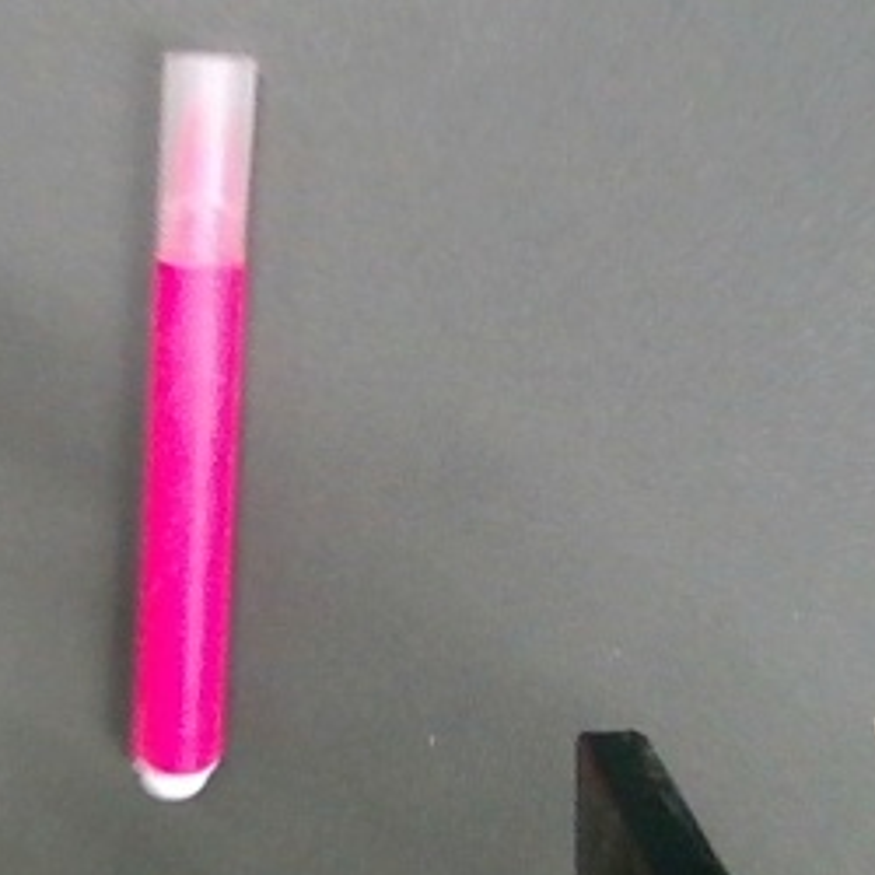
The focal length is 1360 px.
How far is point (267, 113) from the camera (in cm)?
23.6
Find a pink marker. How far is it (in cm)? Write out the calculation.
Location: (183, 593)
Endpoints: (174, 800), (211, 55)
Apparent size = sqrt((211 - 174)**2 + (800 - 55)**2) = 746 px
Physical size ~ 13.5 cm
Distance = focal length * physical size / apparent size = 1360 * 13.5 / 746 = 24.6 cm
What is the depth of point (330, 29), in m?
0.234
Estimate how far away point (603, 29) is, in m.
0.234
